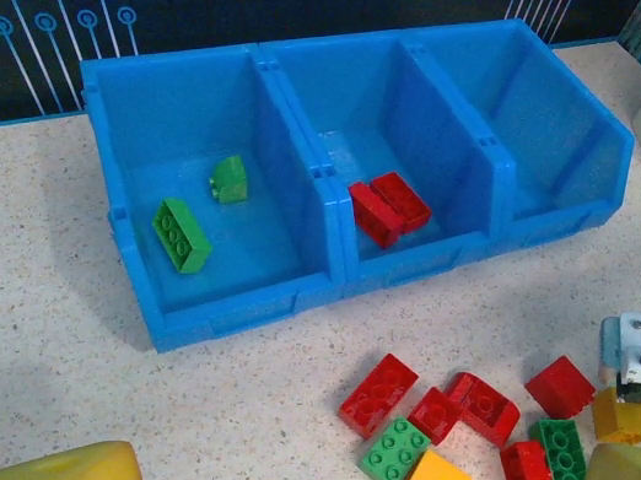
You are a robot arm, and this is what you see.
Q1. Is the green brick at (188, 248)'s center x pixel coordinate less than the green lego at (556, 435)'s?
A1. yes

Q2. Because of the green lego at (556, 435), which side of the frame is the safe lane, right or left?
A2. left

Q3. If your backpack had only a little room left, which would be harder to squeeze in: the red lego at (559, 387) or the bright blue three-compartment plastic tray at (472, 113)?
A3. the bright blue three-compartment plastic tray

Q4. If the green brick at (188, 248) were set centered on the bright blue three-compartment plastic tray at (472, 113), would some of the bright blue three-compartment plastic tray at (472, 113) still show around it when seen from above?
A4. yes

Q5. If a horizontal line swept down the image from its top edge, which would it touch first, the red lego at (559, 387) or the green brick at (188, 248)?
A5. the green brick

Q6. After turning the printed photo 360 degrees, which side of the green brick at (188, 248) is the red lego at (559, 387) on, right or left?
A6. right

